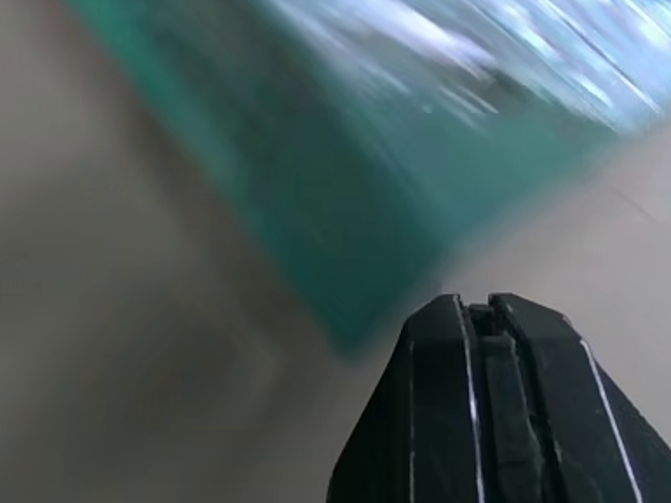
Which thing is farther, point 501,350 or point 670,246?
point 670,246

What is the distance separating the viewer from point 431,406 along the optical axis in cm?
6.5

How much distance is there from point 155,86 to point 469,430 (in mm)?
83

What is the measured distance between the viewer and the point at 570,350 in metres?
0.071

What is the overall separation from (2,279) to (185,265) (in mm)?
26

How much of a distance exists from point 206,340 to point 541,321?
5.2 centimetres

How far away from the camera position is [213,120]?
11.0 cm

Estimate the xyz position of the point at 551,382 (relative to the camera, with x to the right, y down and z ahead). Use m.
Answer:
(0.022, 0.013, 0.067)

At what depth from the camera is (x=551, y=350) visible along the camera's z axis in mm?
71

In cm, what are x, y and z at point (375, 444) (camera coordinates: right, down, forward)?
(0.4, 1.8, 6.5)

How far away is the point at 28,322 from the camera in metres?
0.101

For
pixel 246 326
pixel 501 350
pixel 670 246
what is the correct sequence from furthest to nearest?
pixel 670 246, pixel 246 326, pixel 501 350

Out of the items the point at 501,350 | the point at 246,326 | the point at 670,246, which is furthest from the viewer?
the point at 670,246

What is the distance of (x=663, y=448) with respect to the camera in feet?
0.205

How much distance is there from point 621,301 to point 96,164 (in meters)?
0.108

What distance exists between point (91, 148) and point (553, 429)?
0.090m

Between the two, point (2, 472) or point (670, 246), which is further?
point (670, 246)

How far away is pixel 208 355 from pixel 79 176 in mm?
37

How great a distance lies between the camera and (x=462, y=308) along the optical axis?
82 mm

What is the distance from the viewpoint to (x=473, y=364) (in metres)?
0.069

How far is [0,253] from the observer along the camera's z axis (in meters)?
0.106

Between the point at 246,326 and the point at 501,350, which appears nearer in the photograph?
the point at 501,350

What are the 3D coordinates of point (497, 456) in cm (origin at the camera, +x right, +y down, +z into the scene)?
(1.5, 1.9, 6.1)
